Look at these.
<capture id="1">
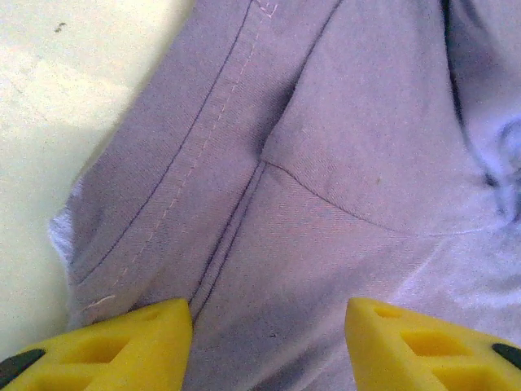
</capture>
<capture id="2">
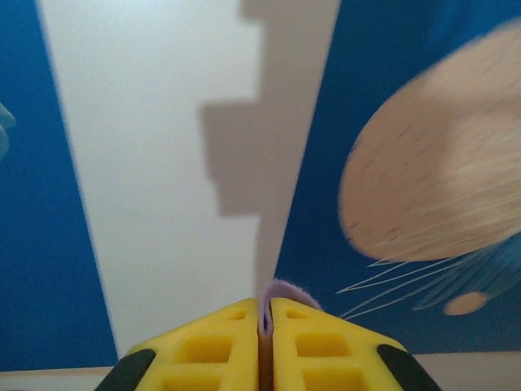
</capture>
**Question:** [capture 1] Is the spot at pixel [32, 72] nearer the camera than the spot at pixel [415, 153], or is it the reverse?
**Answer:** The spot at pixel [32, 72] is closer.

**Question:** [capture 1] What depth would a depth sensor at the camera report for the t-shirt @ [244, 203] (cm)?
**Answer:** About 9.9 centimeters from the camera.

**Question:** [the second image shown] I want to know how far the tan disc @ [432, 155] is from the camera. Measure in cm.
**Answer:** I'd estimate 18.9 centimeters.

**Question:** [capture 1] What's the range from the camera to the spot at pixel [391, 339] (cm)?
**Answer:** It's 6.6 centimeters away.

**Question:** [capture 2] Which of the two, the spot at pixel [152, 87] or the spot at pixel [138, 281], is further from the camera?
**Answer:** The spot at pixel [138, 281] sits farther back.

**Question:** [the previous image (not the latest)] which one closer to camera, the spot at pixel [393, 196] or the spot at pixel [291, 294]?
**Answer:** The closer one is the spot at pixel [291, 294].

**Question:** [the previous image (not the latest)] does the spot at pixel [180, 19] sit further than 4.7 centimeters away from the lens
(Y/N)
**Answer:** Y

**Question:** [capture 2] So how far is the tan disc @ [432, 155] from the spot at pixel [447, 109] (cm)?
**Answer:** Straight line: 2.9 centimeters.

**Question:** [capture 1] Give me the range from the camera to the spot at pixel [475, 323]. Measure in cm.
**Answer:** I'd say 17.2 centimeters.

